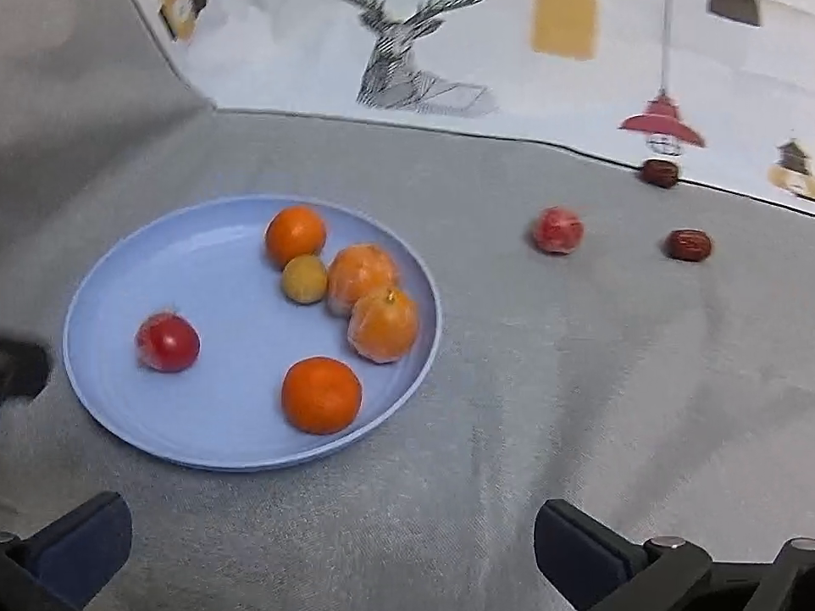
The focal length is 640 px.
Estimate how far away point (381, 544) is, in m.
0.26
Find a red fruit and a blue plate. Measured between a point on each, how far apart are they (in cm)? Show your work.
Red fruit: pixel (167, 341), depth ≈ 31.0 cm
Blue plate: pixel (104, 327), depth ≈ 33.4 cm
Gap across the image ≈ 4.4 cm
Depth gap = 33.4 - 31.0 = 2.4 cm
Total distance = sqrt(gap across the image^2 + depth gap^2) = sqrt(4.4^2 + 2.4^2) = 5.0 cm
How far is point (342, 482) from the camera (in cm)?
27.9
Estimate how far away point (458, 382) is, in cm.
31.9
